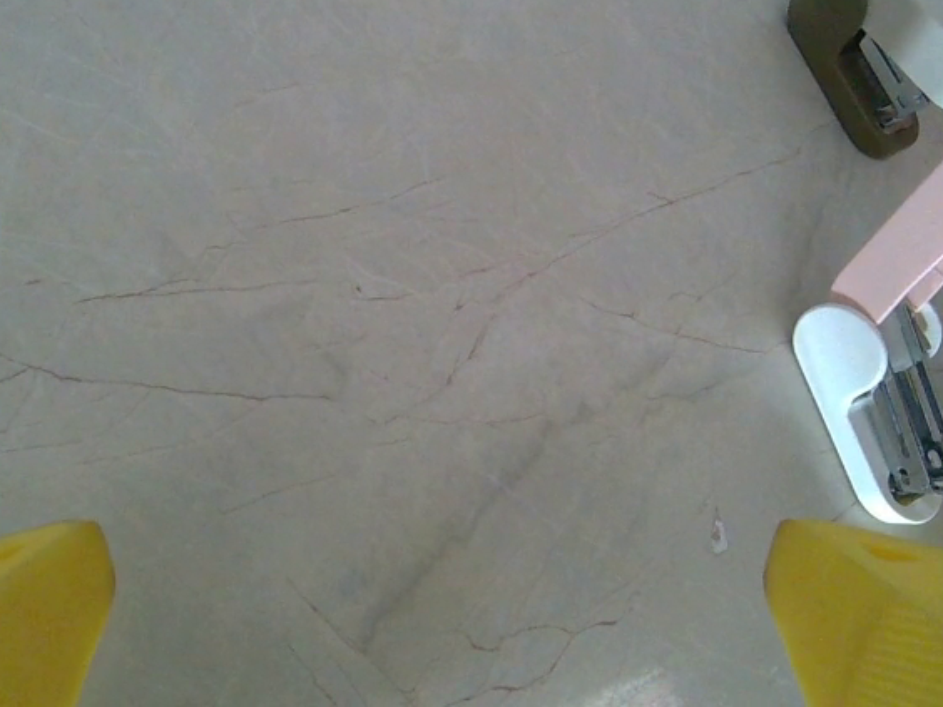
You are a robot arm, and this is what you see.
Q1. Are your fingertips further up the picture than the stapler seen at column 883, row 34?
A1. No.

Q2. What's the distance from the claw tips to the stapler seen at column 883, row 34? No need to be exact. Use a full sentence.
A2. Distance from the claw tips to the stapler seen at column 883, row 34 is estimated at 22 cm.

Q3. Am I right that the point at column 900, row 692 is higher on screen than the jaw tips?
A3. No.

